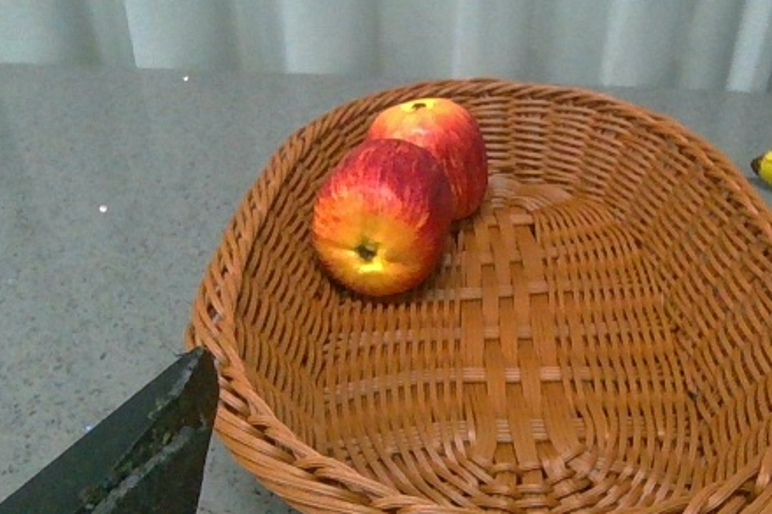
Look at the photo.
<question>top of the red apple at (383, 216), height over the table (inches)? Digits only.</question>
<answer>3.1</answer>
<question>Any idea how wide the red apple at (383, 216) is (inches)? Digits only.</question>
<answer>2.4</answer>
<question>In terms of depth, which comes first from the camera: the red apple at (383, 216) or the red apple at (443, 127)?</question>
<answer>red apple at (383, 216)</answer>
